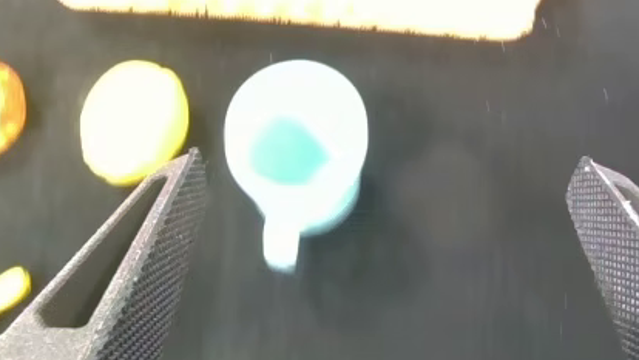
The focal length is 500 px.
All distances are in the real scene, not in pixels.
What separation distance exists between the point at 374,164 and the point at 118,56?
223 mm

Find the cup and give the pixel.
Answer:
[297, 155]

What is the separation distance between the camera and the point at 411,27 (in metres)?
0.405

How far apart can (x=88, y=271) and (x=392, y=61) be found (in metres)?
0.344

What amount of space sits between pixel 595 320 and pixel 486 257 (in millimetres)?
84

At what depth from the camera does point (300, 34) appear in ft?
1.356

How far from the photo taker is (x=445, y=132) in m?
0.380

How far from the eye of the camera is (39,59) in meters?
0.415

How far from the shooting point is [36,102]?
1.316 feet

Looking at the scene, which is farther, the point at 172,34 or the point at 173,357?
the point at 172,34

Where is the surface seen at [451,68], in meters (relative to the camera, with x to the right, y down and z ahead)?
(0.106, -0.088, 0.397)

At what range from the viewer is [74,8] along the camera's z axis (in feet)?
1.411

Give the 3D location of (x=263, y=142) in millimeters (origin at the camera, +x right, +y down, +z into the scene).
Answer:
(-32, -21, 294)

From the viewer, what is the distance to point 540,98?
1.263ft

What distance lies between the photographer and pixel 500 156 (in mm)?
371

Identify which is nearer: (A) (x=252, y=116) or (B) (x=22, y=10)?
(A) (x=252, y=116)

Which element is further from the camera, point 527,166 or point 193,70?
point 193,70

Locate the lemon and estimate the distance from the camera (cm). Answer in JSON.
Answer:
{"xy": [133, 121], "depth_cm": 34.1}

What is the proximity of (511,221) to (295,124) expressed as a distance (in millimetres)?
174
